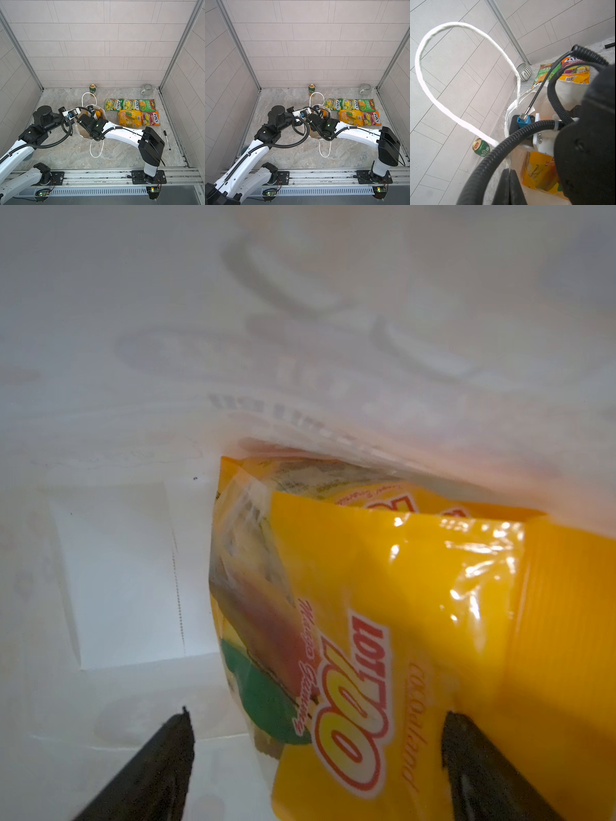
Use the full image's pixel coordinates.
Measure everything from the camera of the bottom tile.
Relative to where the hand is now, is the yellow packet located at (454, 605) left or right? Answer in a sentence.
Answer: For alignment with the yellow packet located at (454, 605), the direction of travel is right.
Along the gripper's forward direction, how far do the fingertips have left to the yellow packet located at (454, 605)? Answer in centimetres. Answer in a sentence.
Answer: The approach depth from the fingertips to the yellow packet located at (454, 605) is about 0.9 cm.
